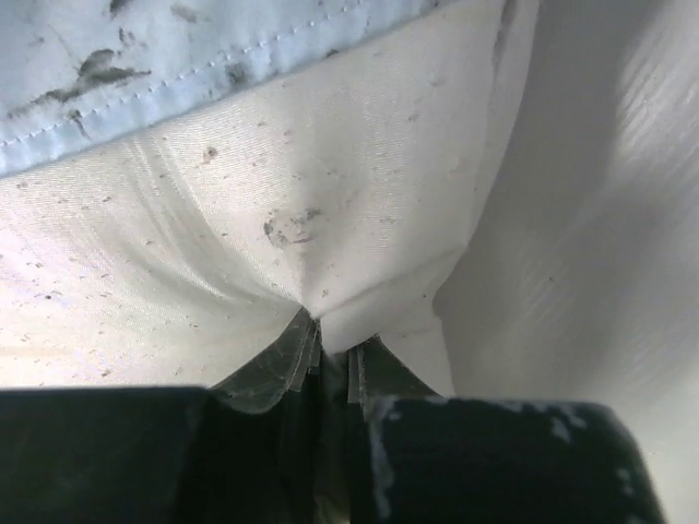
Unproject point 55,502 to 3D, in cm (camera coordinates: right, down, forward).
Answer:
(-2.1, 1.6, 2.9)

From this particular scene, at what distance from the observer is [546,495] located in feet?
0.096

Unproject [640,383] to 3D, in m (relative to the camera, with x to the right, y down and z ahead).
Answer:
(0.116, 0.048, 0.171)

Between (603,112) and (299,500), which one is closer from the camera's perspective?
(299,500)

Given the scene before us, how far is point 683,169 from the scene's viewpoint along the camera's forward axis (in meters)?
0.144

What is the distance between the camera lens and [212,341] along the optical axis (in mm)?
150

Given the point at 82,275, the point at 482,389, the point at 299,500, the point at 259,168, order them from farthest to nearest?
the point at 482,389 > the point at 82,275 > the point at 259,168 > the point at 299,500

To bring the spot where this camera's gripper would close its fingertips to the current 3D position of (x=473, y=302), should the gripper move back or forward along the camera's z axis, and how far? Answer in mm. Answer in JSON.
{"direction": "forward", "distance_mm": 55}

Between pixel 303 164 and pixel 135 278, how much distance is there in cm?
6.6

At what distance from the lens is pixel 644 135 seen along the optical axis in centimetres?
14.7

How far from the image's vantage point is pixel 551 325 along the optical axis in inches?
7.35

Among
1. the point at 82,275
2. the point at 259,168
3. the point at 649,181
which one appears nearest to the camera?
the point at 259,168

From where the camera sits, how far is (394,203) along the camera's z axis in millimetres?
105

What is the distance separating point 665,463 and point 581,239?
9.9 cm

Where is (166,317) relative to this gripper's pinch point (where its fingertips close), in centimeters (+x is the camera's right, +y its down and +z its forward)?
(-5.7, 0.1, -1.0)

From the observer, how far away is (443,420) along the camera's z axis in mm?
33

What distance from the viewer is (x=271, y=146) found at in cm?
9.6

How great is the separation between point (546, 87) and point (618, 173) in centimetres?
4.1

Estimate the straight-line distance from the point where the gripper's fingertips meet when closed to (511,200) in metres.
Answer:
0.088

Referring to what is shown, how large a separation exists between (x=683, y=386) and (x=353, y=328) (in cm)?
14.0

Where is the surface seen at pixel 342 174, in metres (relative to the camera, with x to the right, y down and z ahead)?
(-0.003, -0.021, 0.100)

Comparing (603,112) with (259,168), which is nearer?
(259,168)

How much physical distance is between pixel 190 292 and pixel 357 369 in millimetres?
69

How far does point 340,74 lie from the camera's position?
86mm

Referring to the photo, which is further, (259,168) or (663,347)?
(663,347)

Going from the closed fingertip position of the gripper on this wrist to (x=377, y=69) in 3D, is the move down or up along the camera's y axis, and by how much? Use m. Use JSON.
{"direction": "up", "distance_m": 0.056}

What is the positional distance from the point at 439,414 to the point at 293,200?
0.257 ft
